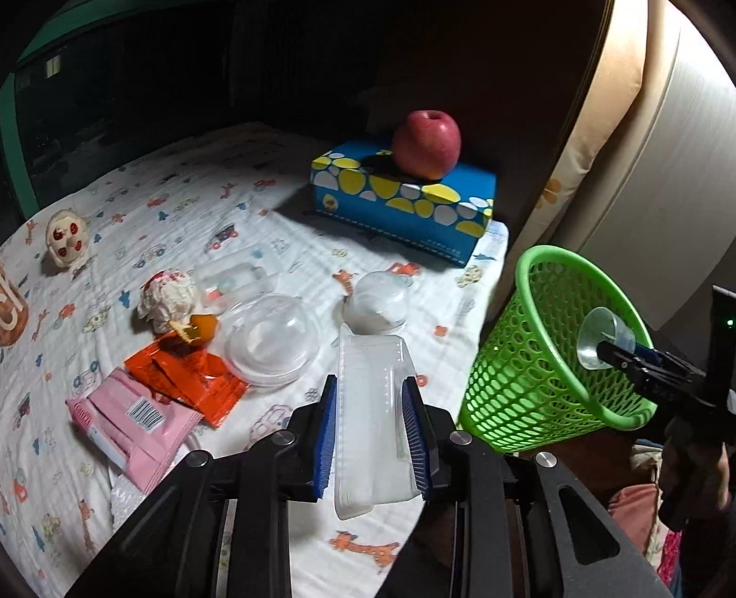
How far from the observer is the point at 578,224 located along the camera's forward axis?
60.5 centimetres

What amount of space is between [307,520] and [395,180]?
32.9 cm

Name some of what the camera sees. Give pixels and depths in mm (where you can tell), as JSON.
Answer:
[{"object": "clear cup", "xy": [378, 303]}, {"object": "clear plastic tray", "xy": [374, 405]}, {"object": "clear dome lid", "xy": [270, 341]}, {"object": "bed", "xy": [284, 190], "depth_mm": 418}, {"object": "clear rectangular box", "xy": [238, 279]}]

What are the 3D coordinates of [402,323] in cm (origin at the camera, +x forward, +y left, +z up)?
(26.9, -3.3, -2.3)

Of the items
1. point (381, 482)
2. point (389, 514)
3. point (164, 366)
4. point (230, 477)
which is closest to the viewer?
point (230, 477)

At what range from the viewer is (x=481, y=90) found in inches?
12.00

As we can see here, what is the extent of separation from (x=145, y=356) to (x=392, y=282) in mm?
236

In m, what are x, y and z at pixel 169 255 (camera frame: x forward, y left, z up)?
(0.299, 0.250, 0.057)

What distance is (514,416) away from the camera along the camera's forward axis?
297mm

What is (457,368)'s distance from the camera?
24.8cm

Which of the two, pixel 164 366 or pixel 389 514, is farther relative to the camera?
pixel 164 366

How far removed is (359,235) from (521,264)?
0.657ft

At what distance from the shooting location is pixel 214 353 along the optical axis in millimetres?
224

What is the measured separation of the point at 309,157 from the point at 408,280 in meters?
0.364

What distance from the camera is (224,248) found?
31.8 cm

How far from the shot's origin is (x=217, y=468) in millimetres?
63

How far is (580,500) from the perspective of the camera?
0.043 m

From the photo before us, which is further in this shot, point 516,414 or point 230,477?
point 516,414
